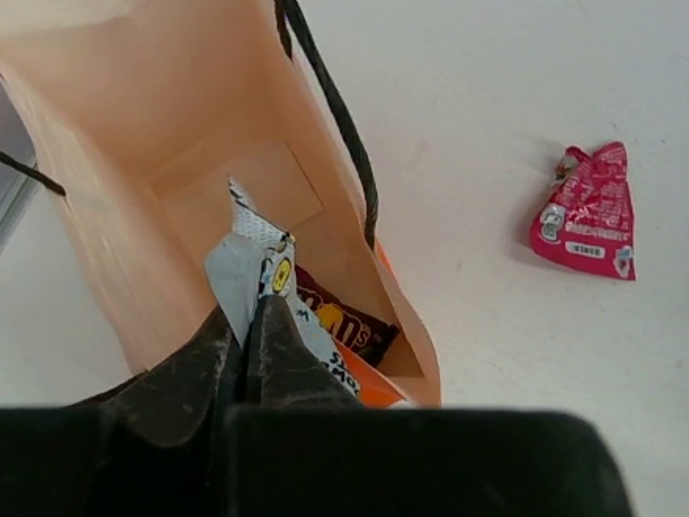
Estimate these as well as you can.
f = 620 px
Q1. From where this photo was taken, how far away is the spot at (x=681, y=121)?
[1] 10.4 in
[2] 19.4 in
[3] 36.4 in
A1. 2

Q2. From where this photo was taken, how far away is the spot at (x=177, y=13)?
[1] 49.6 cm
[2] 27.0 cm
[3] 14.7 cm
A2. 2

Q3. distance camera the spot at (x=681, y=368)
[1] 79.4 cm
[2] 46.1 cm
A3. 2

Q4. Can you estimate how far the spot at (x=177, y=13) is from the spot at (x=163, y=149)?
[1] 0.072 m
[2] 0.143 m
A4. 2

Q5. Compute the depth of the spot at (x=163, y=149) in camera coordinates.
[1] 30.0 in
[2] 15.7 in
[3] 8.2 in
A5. 2

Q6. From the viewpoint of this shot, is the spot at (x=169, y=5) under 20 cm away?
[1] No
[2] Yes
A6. 1

